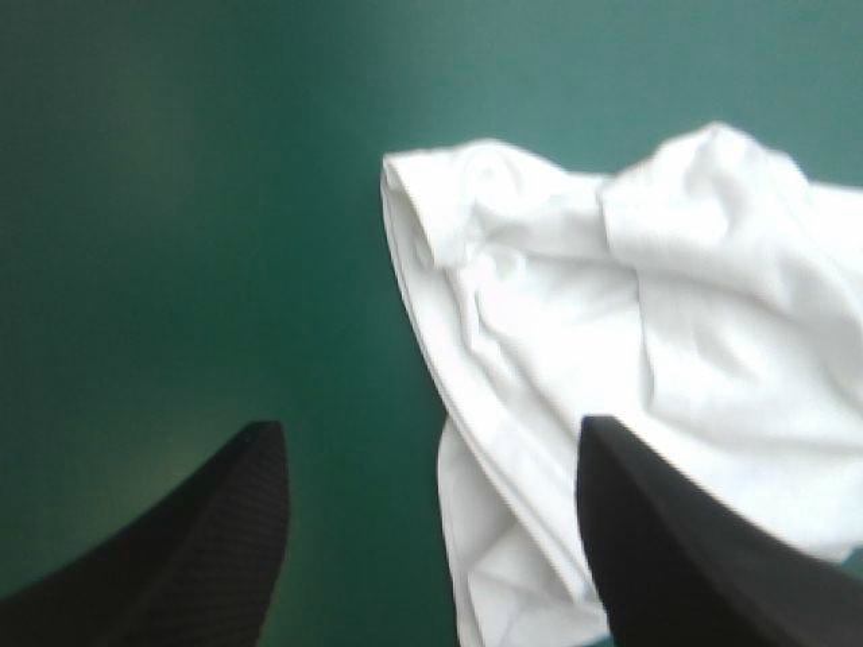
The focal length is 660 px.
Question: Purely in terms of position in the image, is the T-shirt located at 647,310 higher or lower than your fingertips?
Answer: Higher

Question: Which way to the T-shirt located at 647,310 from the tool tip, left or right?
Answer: Right

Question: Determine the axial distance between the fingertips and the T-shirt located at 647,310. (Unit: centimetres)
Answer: 19.1 centimetres

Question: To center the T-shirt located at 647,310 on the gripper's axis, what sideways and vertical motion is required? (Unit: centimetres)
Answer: Right by 10.5 centimetres, then down by 4.9 centimetres

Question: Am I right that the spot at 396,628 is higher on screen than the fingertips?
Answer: No

